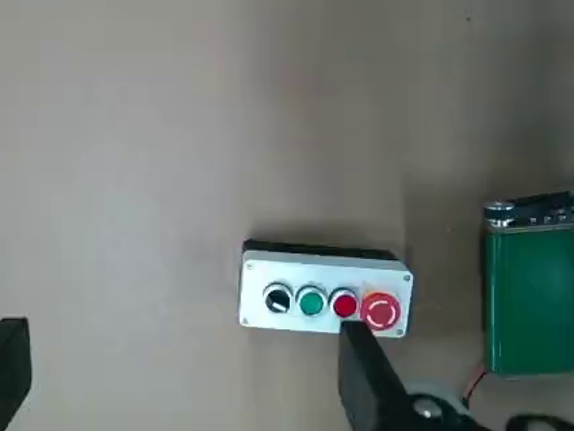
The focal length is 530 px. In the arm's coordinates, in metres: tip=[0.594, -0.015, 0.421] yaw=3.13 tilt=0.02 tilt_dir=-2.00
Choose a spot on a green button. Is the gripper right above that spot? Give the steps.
Green button: pixel (312, 302)
Going straight down, the gripper lands at: (212, 161)
Offset right in the picture ≈ 0.099 m
Offset up in the picture ≈ -0.133 m
Picture right, in the arm's axes = (cos(yaw), sin(yaw)) = (cos(3.13), sin(3.13)) = (-1.000, 0.012)
Picture up, in the arm's axes = (-sin(yaw), cos(yaw)) = (-0.012, -1.000)
Move = offset right × picture right + offset up × picture up = 0.099 × (-1.000, 0.012) + (-0.133) × (-0.012, -1.000) = (-0.097, 0.134) m
Target = tip + move = (0.594, -0.015) + (-0.097, 0.134) = (0.497, 0.119) m
Distance to move = √((-0.097)² + 0.134²) = 0.165 m
Lined up (within 0.02 m)? 0.165 ≥ 0.02, so no
